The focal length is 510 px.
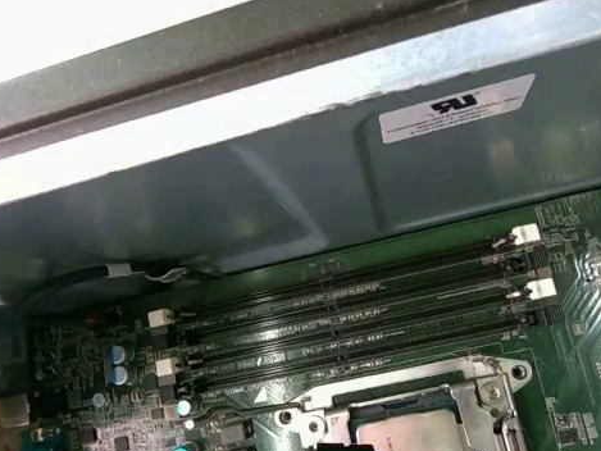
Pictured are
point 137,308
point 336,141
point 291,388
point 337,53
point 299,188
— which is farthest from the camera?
point 137,308

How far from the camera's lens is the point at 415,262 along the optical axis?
0.673 feet

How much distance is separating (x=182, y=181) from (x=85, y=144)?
1.76 inches

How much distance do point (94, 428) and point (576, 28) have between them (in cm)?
23.2

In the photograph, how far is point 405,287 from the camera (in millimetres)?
204

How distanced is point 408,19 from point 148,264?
151mm

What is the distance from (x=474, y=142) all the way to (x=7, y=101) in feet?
0.329

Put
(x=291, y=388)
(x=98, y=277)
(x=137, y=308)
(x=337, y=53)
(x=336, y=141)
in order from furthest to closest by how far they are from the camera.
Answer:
(x=137, y=308), (x=291, y=388), (x=98, y=277), (x=336, y=141), (x=337, y=53)

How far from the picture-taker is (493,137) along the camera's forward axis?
0.125 meters

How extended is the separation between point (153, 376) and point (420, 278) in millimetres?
123

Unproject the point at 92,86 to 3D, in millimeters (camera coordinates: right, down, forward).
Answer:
(-30, -20, 74)

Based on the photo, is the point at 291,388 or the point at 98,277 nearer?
the point at 98,277

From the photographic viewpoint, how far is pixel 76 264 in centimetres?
17.3

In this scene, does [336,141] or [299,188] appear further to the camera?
[299,188]

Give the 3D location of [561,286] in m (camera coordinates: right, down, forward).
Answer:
(0.102, 0.024, 0.194)

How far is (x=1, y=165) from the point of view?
76 mm

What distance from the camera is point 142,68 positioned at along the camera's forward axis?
73 millimetres

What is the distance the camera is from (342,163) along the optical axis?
12.1 centimetres

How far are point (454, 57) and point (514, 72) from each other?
0.034 meters

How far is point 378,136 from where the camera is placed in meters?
0.111

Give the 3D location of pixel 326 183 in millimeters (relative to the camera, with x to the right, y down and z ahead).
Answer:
(7, -11, 132)

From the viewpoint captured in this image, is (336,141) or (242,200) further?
(242,200)

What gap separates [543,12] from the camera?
0.212ft
